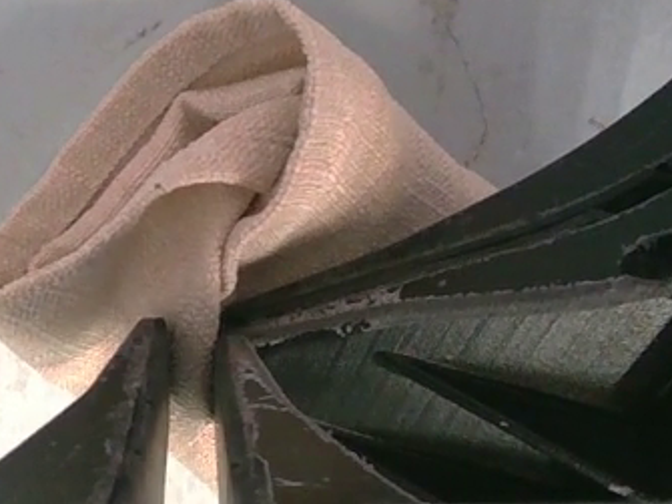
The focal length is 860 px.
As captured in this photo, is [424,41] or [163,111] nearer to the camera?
[163,111]

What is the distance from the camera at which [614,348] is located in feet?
0.48

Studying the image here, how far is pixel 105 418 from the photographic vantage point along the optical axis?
9.8 cm

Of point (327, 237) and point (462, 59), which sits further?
point (462, 59)

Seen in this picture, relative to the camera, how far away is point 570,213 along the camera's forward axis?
0.464 ft

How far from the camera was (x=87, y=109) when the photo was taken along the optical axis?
14.6 cm

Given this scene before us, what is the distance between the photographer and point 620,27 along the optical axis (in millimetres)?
206

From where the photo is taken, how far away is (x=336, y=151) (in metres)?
0.14

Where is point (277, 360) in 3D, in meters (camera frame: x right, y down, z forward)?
(-0.010, 0.018, 0.146)

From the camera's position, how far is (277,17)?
0.14 meters

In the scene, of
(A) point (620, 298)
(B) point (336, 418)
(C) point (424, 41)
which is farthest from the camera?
(C) point (424, 41)

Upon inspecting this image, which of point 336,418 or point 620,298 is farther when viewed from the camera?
point 336,418

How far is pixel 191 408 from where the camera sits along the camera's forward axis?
14.2cm

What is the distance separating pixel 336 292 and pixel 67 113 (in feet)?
0.18

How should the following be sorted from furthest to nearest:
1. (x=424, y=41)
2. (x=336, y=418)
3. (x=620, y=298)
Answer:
(x=424, y=41), (x=336, y=418), (x=620, y=298)

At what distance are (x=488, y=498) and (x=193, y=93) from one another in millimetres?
86

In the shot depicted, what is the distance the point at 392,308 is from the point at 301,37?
45 mm

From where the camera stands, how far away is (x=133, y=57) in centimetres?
14.7

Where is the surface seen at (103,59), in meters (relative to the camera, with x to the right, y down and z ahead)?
(-0.040, -0.033, 0.144)

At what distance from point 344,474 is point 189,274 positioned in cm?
5.9

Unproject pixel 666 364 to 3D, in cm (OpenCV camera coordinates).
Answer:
(5.2, 1.8, 14.8)

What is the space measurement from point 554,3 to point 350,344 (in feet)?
0.31

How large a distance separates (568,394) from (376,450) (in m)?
0.03
